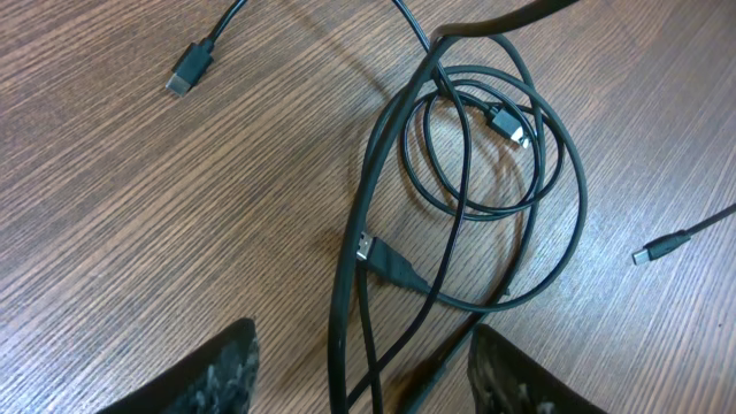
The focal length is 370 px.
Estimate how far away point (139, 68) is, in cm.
16.1
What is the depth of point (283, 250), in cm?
17.0
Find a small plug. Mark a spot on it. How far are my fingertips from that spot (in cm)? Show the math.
Where the fingertips would meet: pixel (364, 340), depth ≈ 9.5 cm
Small plug: pixel (196, 61), depth ≈ 16.4 cm
Ahead = object depth - fingertip depth = 16.4 - 9.5 = 6.9 cm
Right of the fingertips ≈ -7.5 cm
Down from the fingertips ≈ -9.8 cm
Straight-line distance = √(ahead² + right² + down²) = √(6.9² + (-7.5)² + (-9.8)²) = 14.1 cm
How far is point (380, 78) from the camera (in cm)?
20.4
